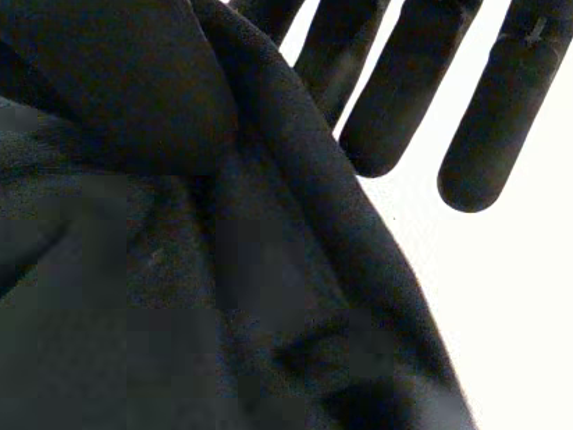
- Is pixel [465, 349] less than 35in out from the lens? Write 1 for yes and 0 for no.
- 1
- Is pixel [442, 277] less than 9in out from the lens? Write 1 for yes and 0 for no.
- 0
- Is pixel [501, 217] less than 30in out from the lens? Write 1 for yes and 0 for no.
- 1
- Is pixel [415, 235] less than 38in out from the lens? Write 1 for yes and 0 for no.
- 1
